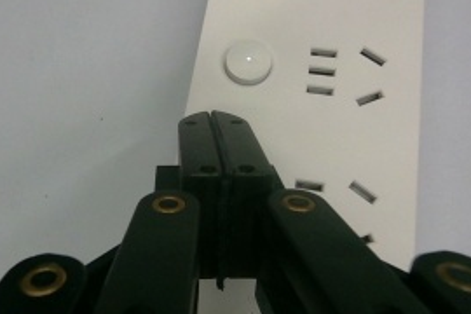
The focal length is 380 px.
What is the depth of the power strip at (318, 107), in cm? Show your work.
True span ≈ 7.0 cm
Edge pixels: (189, 103), (419, 111)
Apparent span = sqrt((419 - 189)^2 + (111 - 103)^2) = 230 px
Depth = focal length * true span / apparent span = 380 * 7.0 / 230 = 11.6 cm
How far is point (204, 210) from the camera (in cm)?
8.1
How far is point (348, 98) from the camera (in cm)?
11.7
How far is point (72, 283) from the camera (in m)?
0.059
